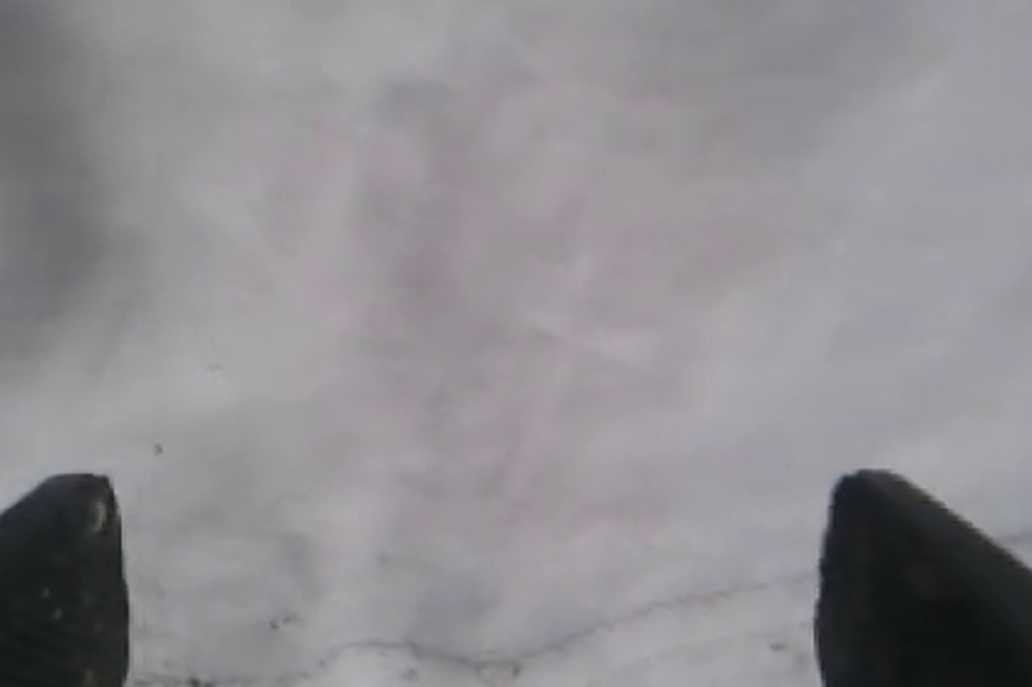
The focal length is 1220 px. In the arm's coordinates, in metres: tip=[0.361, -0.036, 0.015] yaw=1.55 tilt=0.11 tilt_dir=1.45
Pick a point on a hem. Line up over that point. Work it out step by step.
Hem: pixel (425, 680)
Spot straight below the gripper: (446, 394)
Gap right in the image ~ -0.002 m
Gap up in the image ~ -0.042 m
Image right, in the arm's axes = (cos(yaw), sin(yaw)) = (cos(1.55), sin(1.55)) = (0.021, 1.000)
Image up, in the arm's axes = (-sin(yaw), cos(yaw)) = (-1.000, 0.021)
Move = gap right * image right + gap up * image up = -0.002 * (0.021, 1.000) + (-0.042) * (-1.000, 0.021) = (0.042, -0.003) m
New position = tip + move = (0.361, -0.036) + (0.042, -0.003) = (0.403, -0.039) m
Distance to move = sqrt(0.042**2 + (-0.003)**2) = 0.042 m
Lined up to begin with (within 0.02 m)? 0.042 >= 0.02, so no
